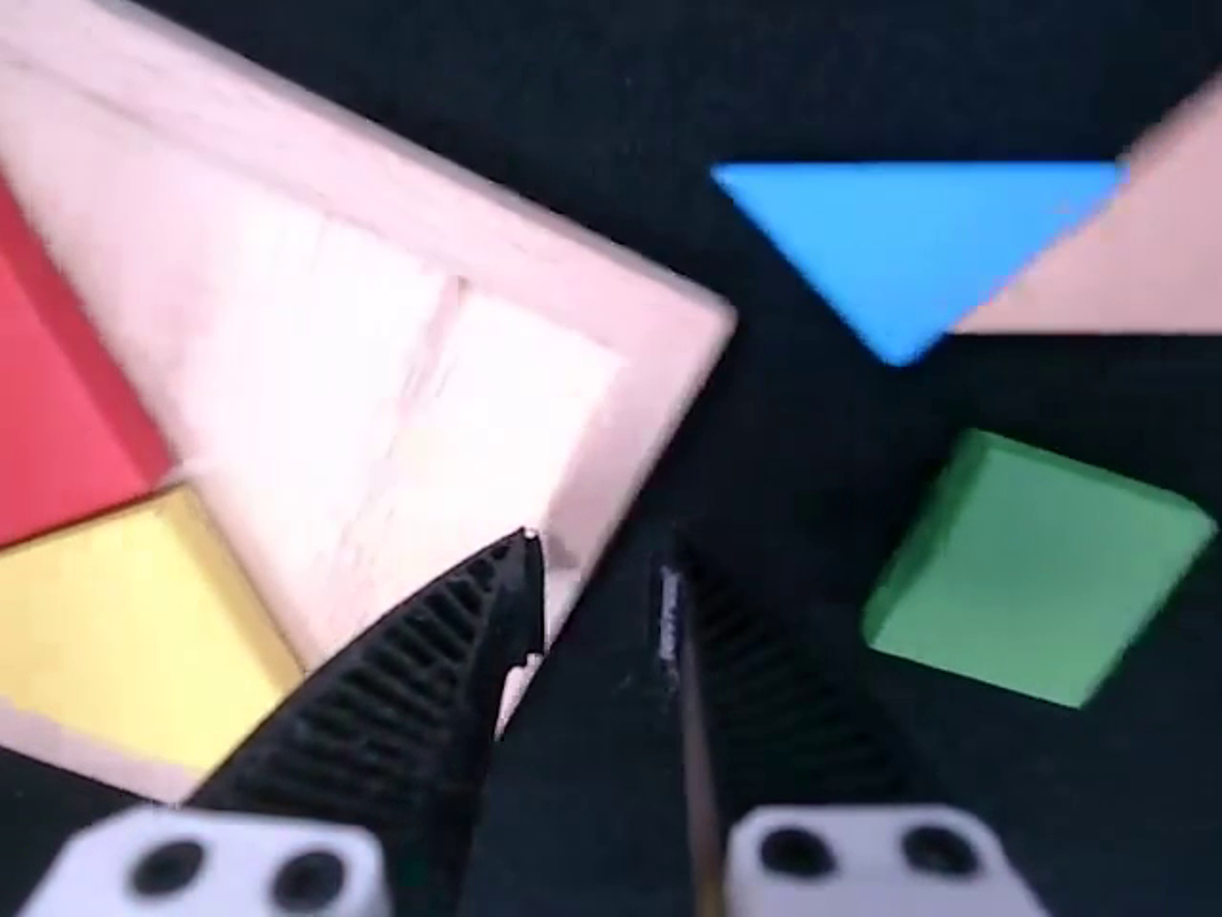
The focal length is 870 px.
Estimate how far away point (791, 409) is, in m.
0.125
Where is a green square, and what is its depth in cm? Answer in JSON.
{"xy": [1041, 562], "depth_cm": 12.3}
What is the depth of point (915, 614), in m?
0.128
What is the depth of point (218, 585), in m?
0.136
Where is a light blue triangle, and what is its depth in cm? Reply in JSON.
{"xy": [917, 230], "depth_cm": 10.6}
